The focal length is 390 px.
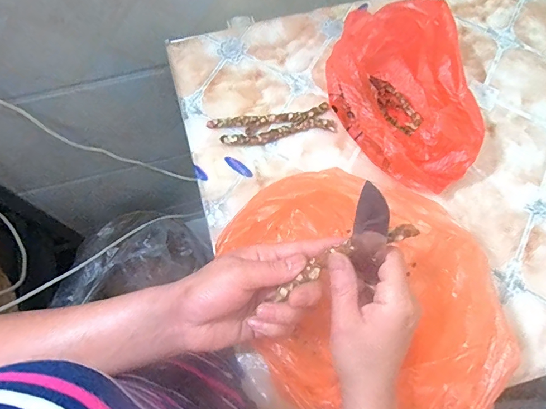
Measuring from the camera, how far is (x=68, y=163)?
0.845 meters

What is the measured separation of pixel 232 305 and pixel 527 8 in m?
0.585

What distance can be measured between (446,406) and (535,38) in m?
0.494

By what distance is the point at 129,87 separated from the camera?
2.203ft

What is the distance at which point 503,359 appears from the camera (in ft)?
1.129

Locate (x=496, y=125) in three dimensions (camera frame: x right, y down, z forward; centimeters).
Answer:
(27.6, -9.8, 48.9)

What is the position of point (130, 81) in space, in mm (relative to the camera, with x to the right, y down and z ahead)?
(-240, -208, 659)

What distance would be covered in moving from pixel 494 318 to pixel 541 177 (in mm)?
216

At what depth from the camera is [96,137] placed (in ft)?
2.468

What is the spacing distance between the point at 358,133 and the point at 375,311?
243mm

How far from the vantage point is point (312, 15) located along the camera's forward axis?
21.55 inches

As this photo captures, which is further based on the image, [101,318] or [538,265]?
[538,265]

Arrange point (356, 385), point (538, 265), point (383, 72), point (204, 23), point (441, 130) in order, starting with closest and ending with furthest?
point (356, 385)
point (441, 130)
point (538, 265)
point (383, 72)
point (204, 23)

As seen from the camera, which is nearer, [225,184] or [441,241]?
[441,241]

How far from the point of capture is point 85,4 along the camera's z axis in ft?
1.685

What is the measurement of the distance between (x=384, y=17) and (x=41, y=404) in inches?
17.93

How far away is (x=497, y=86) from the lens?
1.661 ft

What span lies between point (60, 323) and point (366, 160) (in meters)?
0.348

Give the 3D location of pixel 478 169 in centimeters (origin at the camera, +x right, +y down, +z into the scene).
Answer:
(24.3, -4.2, 46.7)

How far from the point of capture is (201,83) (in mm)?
507

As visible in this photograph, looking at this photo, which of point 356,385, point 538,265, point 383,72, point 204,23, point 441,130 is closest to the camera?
point 356,385

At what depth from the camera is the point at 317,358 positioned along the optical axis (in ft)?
1.277
